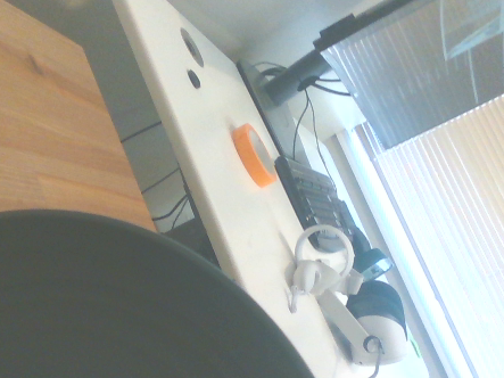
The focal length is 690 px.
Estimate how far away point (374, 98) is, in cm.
159.2
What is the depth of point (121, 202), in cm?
65.8
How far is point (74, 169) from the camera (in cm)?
60.2
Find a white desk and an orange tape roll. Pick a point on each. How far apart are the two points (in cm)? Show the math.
White desk: pixel (203, 126), depth ≈ 98.2 cm
Orange tape roll: pixel (256, 154), depth ≈ 109.7 cm
Difference in the image plane ≈ 8.6 cm
Depth difference = 109.7 - 98.2 = 11.5 cm
Total distance = sqrt(difference in the image plane^2 + depth difference^2) = sqrt(8.6^2 + 11.5^2) = 14.4 cm
